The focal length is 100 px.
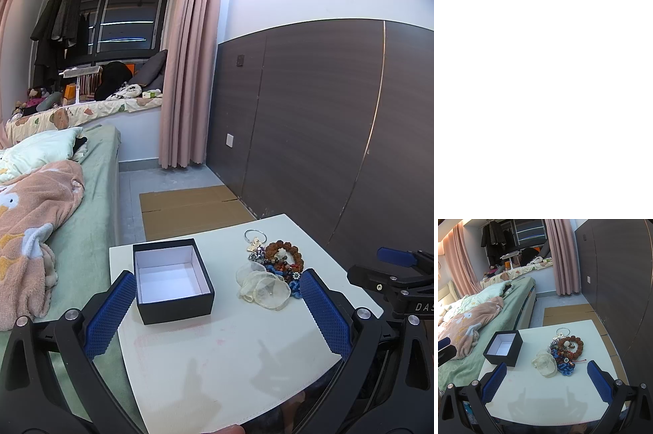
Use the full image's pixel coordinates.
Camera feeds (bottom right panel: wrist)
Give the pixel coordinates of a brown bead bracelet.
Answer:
[571, 345]

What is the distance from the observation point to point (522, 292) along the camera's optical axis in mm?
1014

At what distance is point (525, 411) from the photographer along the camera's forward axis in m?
0.185

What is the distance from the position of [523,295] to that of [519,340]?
76.7 centimetres

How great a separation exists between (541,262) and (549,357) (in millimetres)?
1856

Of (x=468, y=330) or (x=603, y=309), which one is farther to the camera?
(x=603, y=309)

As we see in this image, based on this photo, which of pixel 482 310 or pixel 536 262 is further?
pixel 536 262

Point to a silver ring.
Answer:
(562, 332)

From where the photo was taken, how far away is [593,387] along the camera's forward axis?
0.204 m

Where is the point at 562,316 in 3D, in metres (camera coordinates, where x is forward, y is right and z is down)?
(1.283, 0.215, -0.130)

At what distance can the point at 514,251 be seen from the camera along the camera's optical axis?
2.068 m

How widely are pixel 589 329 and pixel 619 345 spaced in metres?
0.564

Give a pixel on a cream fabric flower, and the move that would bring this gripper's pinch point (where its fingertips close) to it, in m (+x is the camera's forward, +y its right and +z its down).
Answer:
(545, 364), offset (0.160, -0.002, 0.069)

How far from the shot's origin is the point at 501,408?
7.57 inches

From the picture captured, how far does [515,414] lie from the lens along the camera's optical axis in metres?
0.179

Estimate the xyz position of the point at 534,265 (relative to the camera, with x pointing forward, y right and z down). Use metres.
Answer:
(1.540, -0.193, -1.072)

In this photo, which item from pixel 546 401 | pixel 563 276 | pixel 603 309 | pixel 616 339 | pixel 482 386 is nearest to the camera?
pixel 482 386

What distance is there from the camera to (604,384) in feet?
0.203

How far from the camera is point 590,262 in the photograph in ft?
3.295

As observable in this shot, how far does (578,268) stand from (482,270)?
2.126 meters
